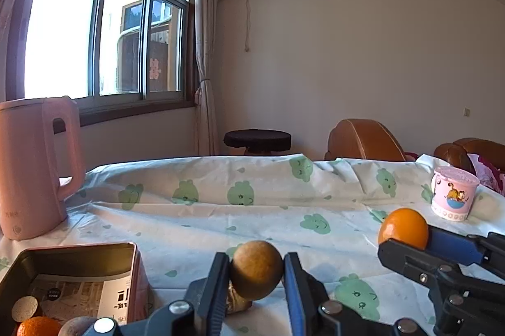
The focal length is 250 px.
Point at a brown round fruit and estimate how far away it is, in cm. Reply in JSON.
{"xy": [257, 275], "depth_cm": 10.7}
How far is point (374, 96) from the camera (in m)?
2.169
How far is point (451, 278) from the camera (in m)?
0.085
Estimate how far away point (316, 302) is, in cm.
8.4
